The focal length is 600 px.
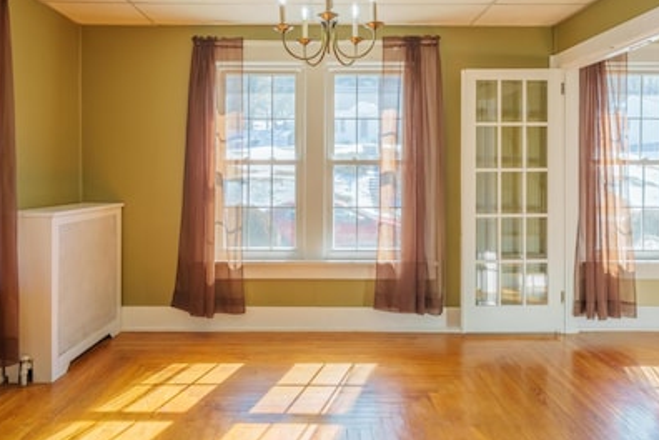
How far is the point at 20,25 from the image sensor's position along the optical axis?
4.10m

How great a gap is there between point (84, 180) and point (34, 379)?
6.14ft

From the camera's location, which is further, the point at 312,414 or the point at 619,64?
the point at 619,64

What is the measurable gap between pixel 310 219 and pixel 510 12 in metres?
2.29

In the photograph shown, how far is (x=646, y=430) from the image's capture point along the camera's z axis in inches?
127

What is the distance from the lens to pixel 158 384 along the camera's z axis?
3.87m

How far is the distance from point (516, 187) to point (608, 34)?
1419 mm

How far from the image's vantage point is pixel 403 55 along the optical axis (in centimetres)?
499

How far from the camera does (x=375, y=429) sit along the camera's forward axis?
10.5ft

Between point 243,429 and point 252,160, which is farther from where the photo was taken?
point 252,160

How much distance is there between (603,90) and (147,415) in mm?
4387

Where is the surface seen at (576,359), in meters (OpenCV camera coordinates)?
(1.81, 1.02, 4.47)

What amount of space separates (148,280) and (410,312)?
2233mm

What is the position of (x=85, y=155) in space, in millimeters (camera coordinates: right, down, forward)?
(-2084, -547, 5132)

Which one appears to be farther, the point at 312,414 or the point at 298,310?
the point at 298,310

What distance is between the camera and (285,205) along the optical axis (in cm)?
519

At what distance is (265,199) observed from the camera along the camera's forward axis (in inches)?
204

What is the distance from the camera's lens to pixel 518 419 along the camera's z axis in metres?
3.35

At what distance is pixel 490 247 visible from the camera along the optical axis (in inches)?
201

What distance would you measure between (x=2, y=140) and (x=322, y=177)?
8.03ft

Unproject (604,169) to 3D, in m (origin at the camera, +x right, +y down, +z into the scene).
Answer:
(2.35, -0.43, 5.18)
